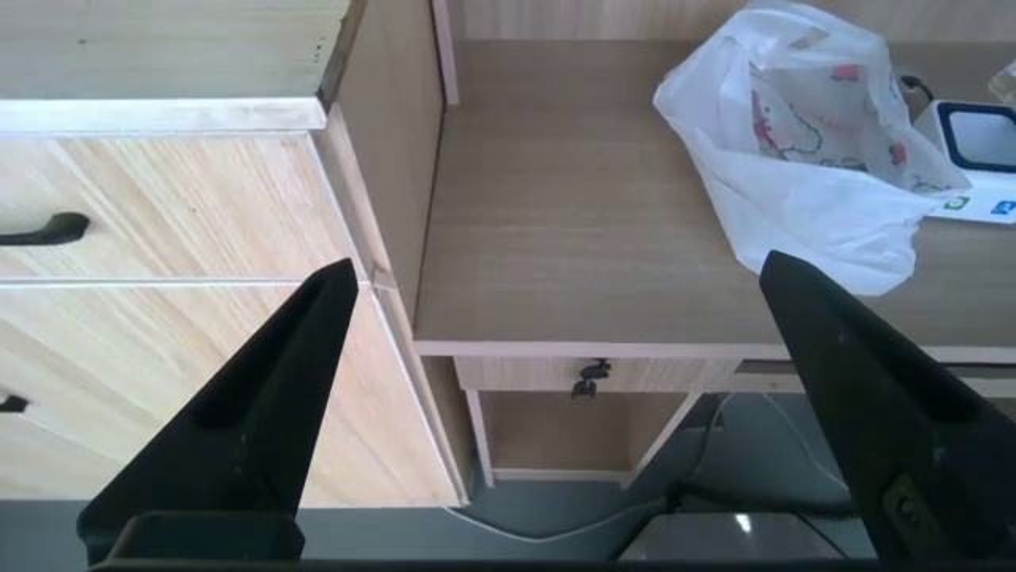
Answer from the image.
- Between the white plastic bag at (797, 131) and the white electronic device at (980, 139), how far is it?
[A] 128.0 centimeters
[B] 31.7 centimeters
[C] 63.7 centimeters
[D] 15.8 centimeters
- [D]
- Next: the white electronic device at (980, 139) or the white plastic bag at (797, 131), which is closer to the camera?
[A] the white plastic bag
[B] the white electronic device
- [B]
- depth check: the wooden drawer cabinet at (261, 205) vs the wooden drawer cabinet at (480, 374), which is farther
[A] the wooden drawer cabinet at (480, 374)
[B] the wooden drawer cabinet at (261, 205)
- [A]
